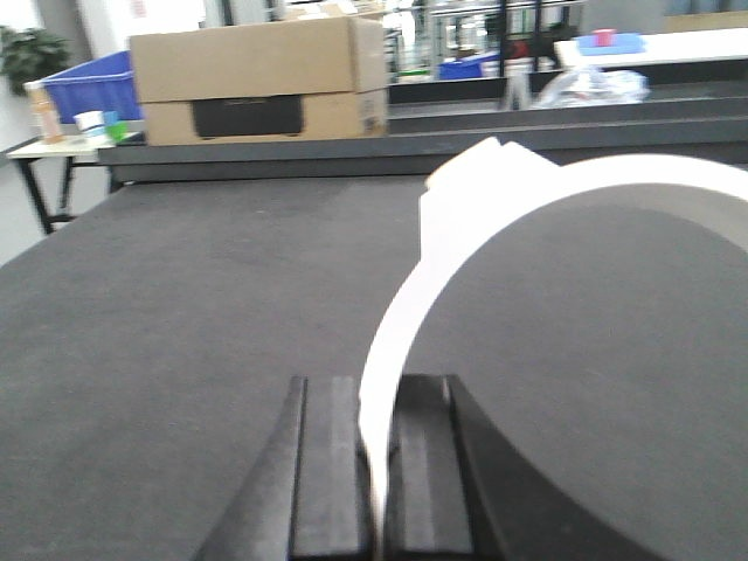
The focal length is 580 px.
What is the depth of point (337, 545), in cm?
7.5
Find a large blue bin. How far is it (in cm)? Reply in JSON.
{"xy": [99, 84], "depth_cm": 192.8}
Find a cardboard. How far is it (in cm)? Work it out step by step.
Position in the image: (305, 78)
Edges: (137, 92), (386, 73)
Size in the image = √((386 − 137)² + (92 − 73)²) = 250 px
Actual size ≈ 51.8 cm
Distance = focal length × actual size / size in the image = 580 × 51.8 / 250 = 120.2 cm
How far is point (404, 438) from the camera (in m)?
0.095
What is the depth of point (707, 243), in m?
0.754
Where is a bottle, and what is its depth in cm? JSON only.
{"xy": [42, 105], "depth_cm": 192.7}
